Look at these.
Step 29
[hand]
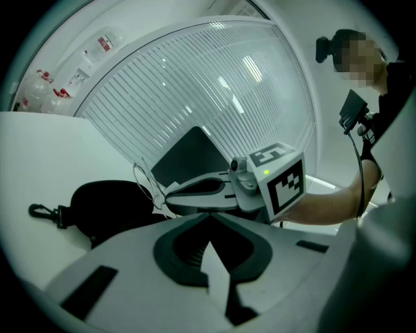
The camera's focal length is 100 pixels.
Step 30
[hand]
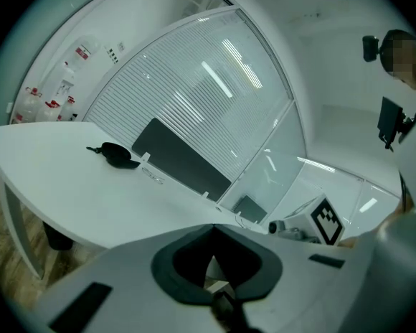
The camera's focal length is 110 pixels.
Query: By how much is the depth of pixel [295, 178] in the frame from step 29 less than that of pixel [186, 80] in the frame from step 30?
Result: 51.5 cm
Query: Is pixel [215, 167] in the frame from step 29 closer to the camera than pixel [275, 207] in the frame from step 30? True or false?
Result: True
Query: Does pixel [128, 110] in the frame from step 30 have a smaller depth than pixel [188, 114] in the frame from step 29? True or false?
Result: False
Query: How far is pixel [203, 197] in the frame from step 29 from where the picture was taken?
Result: 12.0 cm
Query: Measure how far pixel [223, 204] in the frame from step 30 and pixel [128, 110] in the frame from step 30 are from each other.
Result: 106.3 cm
